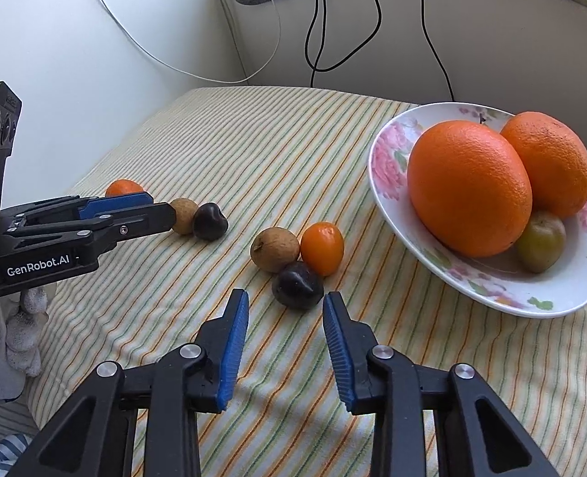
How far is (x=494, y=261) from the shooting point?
0.398 ft

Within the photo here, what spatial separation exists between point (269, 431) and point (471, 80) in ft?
1.489

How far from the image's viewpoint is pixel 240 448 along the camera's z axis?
10.0cm

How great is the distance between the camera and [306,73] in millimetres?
433

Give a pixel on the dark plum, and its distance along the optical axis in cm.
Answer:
(297,284), 13.3 cm

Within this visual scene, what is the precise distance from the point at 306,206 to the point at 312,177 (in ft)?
0.098

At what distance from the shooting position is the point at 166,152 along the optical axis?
0.932 ft

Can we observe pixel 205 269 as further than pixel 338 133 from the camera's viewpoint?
No

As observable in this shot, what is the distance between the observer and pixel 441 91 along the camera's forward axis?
1.105 ft

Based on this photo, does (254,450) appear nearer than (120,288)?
Yes

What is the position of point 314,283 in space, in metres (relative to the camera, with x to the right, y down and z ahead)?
(0.010, 0.022, 0.136)

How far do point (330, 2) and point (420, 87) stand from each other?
19.0cm

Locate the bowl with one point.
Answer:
(390,168)

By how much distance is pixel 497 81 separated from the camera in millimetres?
267

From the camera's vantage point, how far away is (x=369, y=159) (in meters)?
0.154

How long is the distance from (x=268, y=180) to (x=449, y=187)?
0.141 m

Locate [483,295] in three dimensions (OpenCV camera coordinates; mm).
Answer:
(78, 24, 94)

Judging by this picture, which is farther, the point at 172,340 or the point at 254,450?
the point at 172,340

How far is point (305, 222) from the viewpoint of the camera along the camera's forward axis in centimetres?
18.1
